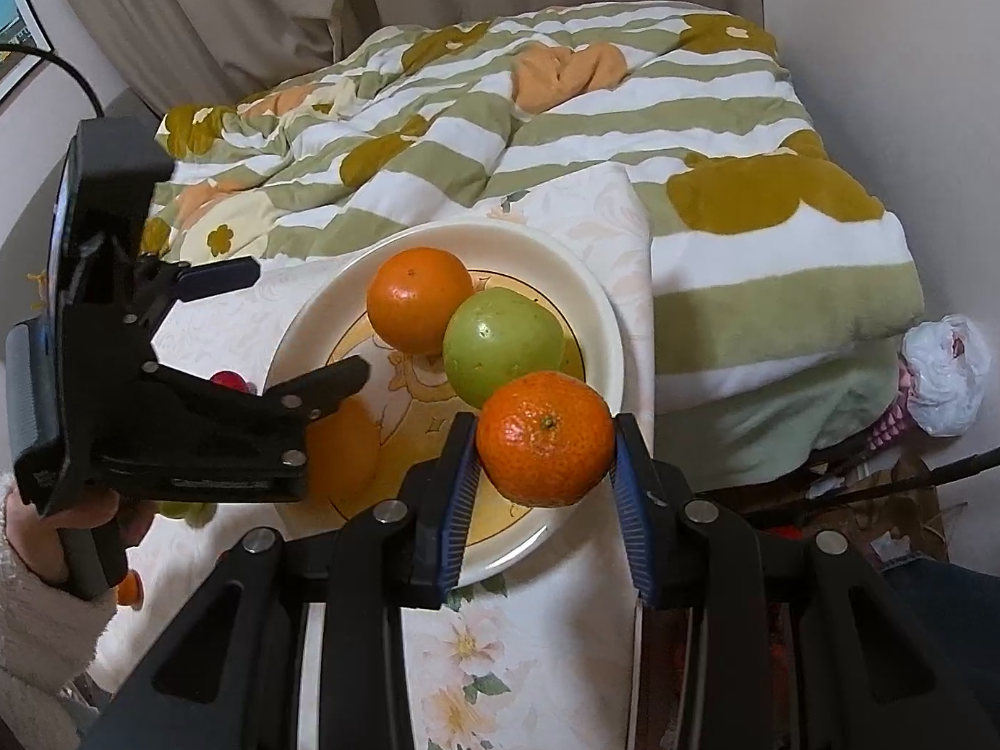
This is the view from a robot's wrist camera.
Is the width of the small orange fruit @ (546,440) shorter than 5.7 cm? (yes/no)
Yes

Moving the cream plate @ (405,408) so it sits at the small orange fruit @ (546,440): farther from the camera, or closer to the camera?
closer

To get the floral white cloth @ (522,672) onto the cream plate @ (405,408), is the required image direction down or up?
up

Quick one: in the image, is the small orange fruit @ (546,440) down or up from the floral white cloth @ (522,672)?
up

Using the small orange fruit @ (546,440) as the baseline, is the floral white cloth @ (522,672) closer to the camera or farther from it?
farther

